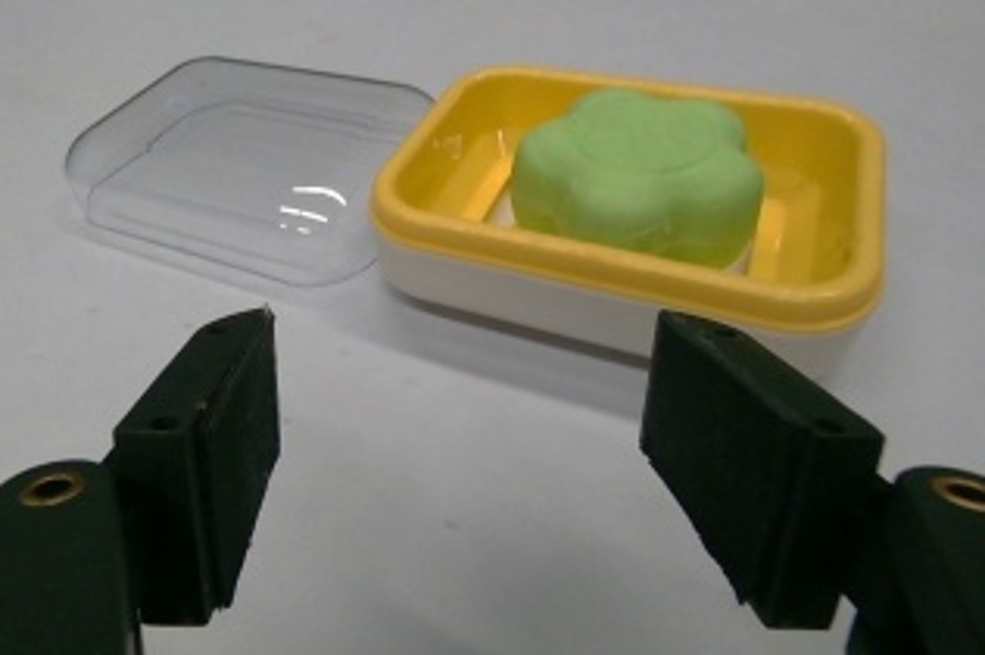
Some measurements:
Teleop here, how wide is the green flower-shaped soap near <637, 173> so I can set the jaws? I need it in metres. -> 0.062
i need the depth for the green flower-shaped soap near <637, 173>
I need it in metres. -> 0.168
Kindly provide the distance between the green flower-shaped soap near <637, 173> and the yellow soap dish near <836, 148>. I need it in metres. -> 0.074
